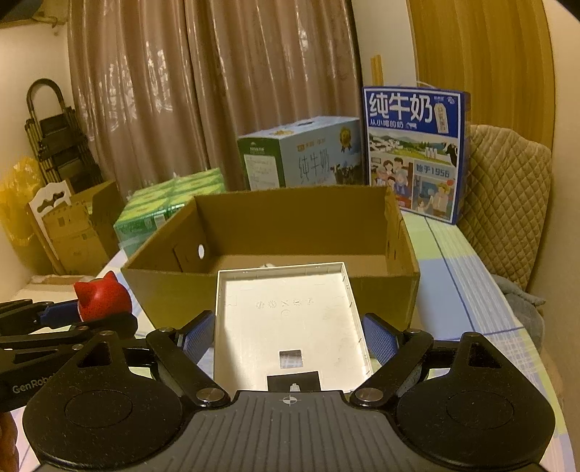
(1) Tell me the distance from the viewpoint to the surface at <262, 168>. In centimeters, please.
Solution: 49.4 cm
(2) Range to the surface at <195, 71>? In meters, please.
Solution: 1.137 m
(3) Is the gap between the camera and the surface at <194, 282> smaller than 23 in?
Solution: Yep
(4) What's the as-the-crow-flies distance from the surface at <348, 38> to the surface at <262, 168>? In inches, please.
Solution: 43.2 in
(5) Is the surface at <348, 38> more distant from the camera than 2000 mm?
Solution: Nope
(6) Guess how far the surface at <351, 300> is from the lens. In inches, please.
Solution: 5.8 in
